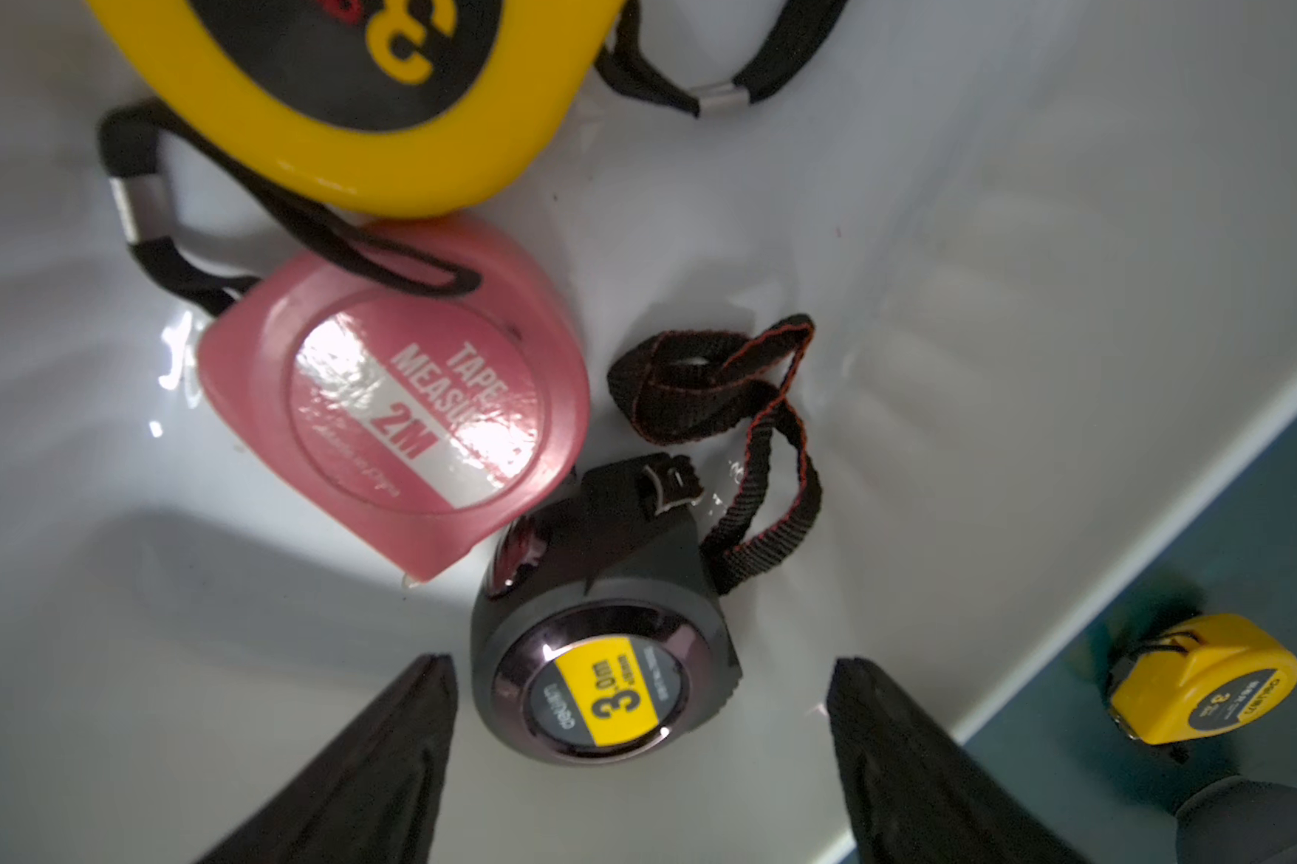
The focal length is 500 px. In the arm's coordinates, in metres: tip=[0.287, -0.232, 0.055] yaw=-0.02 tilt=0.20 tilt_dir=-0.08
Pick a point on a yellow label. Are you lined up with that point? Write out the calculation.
Yellow label: at (603, 653)
Where the gripper would land: (641, 666)
Error right in the image: about -0.008 m
Error up in the image: about 0.005 m
Image right, in the arm's axes = (cos(yaw), sin(yaw)) = (cos(-0.02), sin(-0.02)) = (1.000, -0.020)
Image up, in the arm's axes = (-sin(yaw), cos(yaw)) = (0.020, 1.000)
Move = error right * image right + error up * image up = -0.008 * (1.000, -0.020) + 0.005 * (0.020, 1.000) = (-0.008, 0.005) m
Goal = tip + move = (0.287, -0.232) + (-0.008, 0.005) = (0.279, -0.227) m
Length of the move = sqrt((-0.008)^2 + 0.005^2) = 0.009 m
Lined up (within 0.02 m)? 0.009 < 0.02, so yes
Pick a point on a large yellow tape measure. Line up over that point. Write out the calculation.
Large yellow tape measure: at (341, 77)
Where the gripper would land: (641, 666)
Error right in the image: about -0.034 m
Error up in the image: about 0.094 m
Image right, in the arm's axes = (cos(yaw), sin(yaw)) = (cos(-0.02), sin(-0.02)) = (1.000, -0.020)
Image up, in the arm's axes = (-sin(yaw), cos(yaw)) = (0.020, 1.000)
Move = error right * image right + error up * image up = -0.034 * (1.000, -0.020) + 0.094 * (0.020, 1.000) = (-0.032, 0.095) m
Goal = tip + move = (0.287, -0.232) + (-0.032, 0.095) = (0.255, -0.137) m
Length of the move = sqrt((-0.032)^2 + 0.095^2) = 0.100 m
Lined up before moving (within 0.02 m)? 0.100 >= 0.02, so no
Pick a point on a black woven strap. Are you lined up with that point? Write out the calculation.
Black woven strap: at (741, 408)
Where the gripper would land: (641, 666)
Error right in the image: about 0.028 m
Error up in the image: about 0.038 m
Image right, in the arm's axes = (cos(yaw), sin(yaw)) = (cos(-0.02), sin(-0.02)) = (1.000, -0.020)
Image up, in the arm's axes = (-sin(yaw), cos(yaw)) = (0.020, 1.000)
Move = error right * image right + error up * image up = 0.028 * (1.000, -0.020) + 0.038 * (0.020, 1.000) = (0.029, 0.037) m
Goal = tip + move = (0.287, -0.232) + (0.029, 0.037) = (0.316, -0.195) m
Length of the move = sqrt(0.029^2 + 0.037^2) = 0.047 m
Lined up (within 0.02 m)? 0.047 >= 0.02, so no
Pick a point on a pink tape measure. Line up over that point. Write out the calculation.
Pink tape measure: at (402, 399)
Where the gripper would land: (641, 666)
Error right in the image: about -0.037 m
Error up in the image: about 0.050 m
Image right, in the arm's axes = (cos(yaw), sin(yaw)) = (cos(-0.02), sin(-0.02)) = (1.000, -0.020)
Image up, in the arm's axes = (-sin(yaw), cos(yaw)) = (0.020, 1.000)
Move = error right * image right + error up * image up = -0.037 * (1.000, -0.020) + 0.050 * (0.020, 1.000) = (-0.036, 0.051) m
Goal = tip + move = (0.287, -0.232) + (-0.036, 0.051) = (0.251, -0.181) m
Length of the move = sqrt((-0.036)^2 + 0.051^2) = 0.062 m
Lined up before moving (within 0.02 m)? 0.062 >= 0.02, so no
